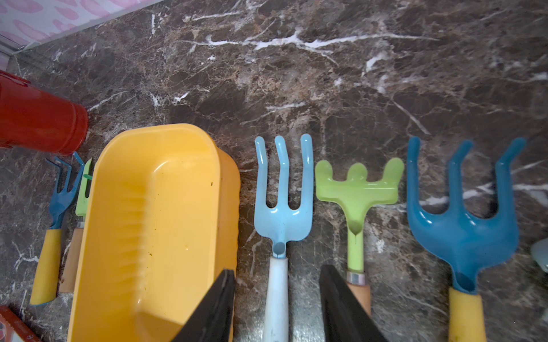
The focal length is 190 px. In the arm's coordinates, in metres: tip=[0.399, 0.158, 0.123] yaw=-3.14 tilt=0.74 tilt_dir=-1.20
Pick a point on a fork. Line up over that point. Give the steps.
Fork: pixel (284, 225)
Going straight down, the gripper lands at: (306, 248)
Gap right in the image ≈ -0.020 m
Gap up in the image ≈ 0.022 m
Image right, in the arm's axes = (cos(yaw), sin(yaw)) = (cos(-3.14), sin(-3.14)) = (-1.000, -0.002)
Image up, in the arm's axes = (-sin(yaw), cos(yaw)) = (0.002, -1.000)
Move = gap right * image right + gap up * image up = -0.020 * (-1.000, -0.002) + 0.022 * (0.002, -1.000) = (0.020, -0.022) m
New position = tip + move = (0.399, 0.158) + (0.020, -0.022) = (0.419, 0.136) m
Distance to move = sqrt(0.020^2 + (-0.022)^2) = 0.030 m
Already lined up (within 0.02 m)? 0.030 >= 0.02, so no
